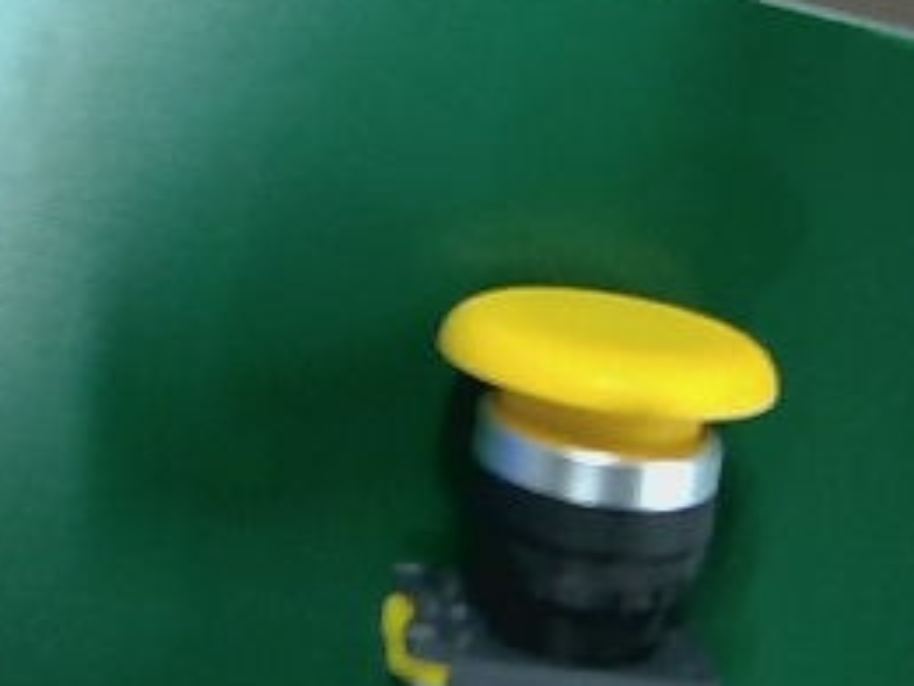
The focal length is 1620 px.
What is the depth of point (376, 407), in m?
0.21
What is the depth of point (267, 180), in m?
0.21
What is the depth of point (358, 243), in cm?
21.1
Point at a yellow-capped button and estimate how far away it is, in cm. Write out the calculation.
Location: (593, 369)
Edges: (437, 343), (776, 399)
Span in the image = √((776 − 437)² + (399 − 343)²) = 344 px
Actual span ≈ 4.3 cm
Distance from the camera = focal length × actual span / span in the image = 1620 × 4.3 / 344 = 20.2 cm
